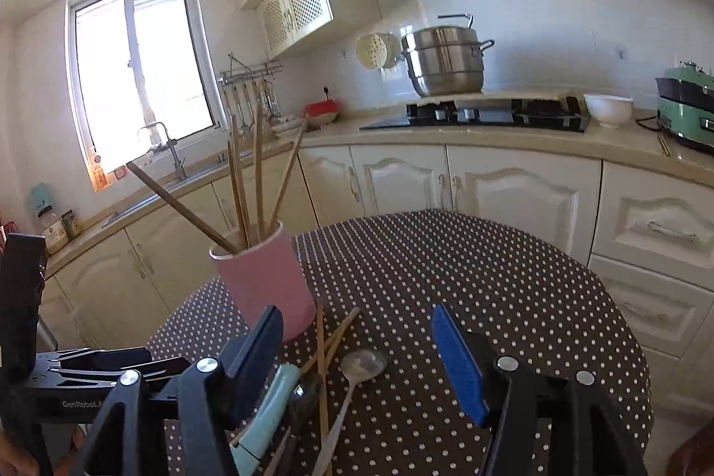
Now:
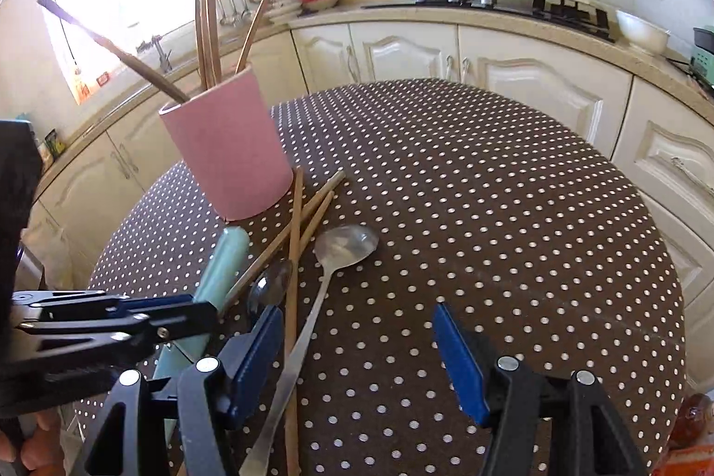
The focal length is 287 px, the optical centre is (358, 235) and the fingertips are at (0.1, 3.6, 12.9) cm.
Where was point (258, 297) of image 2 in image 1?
[297, 401]
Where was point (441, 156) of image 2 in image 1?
[434, 289]
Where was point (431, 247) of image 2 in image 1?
[425, 362]
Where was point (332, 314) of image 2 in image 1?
[356, 413]
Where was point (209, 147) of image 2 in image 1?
[252, 288]
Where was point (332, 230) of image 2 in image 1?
[351, 354]
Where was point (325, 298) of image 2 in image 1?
[350, 402]
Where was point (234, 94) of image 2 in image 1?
[273, 250]
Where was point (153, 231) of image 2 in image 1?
[194, 344]
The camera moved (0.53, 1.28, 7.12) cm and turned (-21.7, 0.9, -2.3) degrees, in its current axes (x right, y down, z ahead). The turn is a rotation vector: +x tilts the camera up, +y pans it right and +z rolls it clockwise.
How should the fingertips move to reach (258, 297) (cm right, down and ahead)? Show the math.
In image 1: (297, 401)
Lens distortion: too large to triangulate
Estimated depth ≈ 16.0 cm
Right of the camera ≈ -5.9 cm
Down from the camera ≈ 3.7 cm
Offset = (right, down, depth) − fingertips = (-5.9, 3.7, 16.0) − (0.1, 3.6, 12.9) = (-6.0, 0.1, 3.1) cm
If I closed now, would that point be between the fingertips? no
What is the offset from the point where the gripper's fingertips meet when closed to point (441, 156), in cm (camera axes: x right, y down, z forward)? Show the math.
In image 1: (434, 289)
Lens distortion: too large to triangulate
Estimated depth ≈ 22.8 cm
Right of the camera ≈ 7.0 cm
Down from the camera ≈ -6.6 cm
Offset = (right, down, depth) − fingertips = (7.0, -6.6, 22.8) − (0.1, 3.6, 12.9) = (6.9, -10.2, 9.9) cm
If I closed now, would that point be between the fingertips? no
